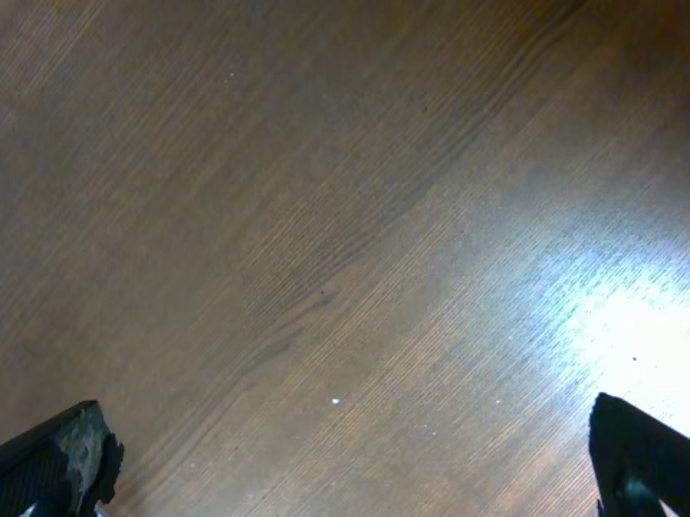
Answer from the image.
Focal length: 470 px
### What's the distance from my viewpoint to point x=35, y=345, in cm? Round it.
about 37 cm

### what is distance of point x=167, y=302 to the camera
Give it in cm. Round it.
about 37 cm

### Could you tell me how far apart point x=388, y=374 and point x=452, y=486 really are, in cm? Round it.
about 11 cm

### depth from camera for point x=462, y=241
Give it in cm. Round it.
about 37 cm

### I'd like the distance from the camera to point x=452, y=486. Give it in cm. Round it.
about 39 cm

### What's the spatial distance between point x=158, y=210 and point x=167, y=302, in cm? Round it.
about 7 cm

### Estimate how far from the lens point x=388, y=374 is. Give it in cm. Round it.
about 38 cm

